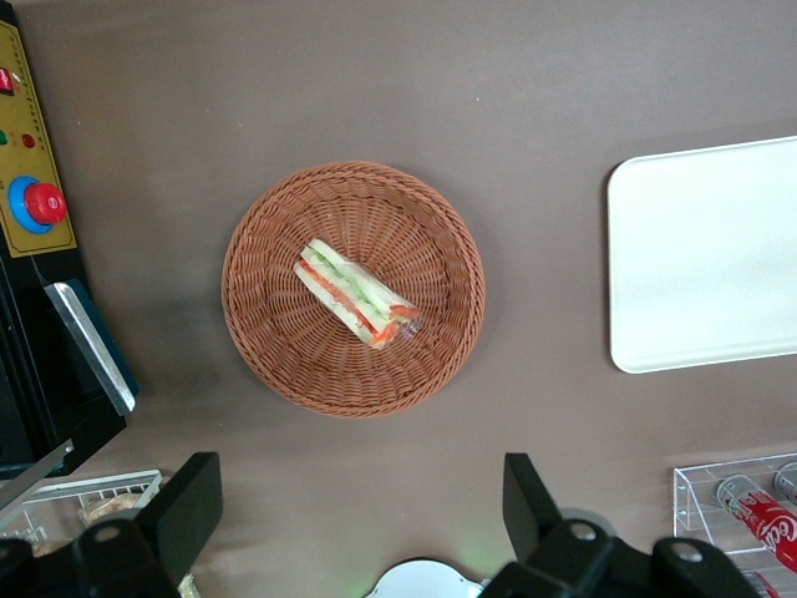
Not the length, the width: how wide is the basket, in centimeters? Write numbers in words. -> Twenty-nine centimetres
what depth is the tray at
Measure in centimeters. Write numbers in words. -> Fifty-eight centimetres
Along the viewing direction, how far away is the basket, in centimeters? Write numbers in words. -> Fifty-nine centimetres
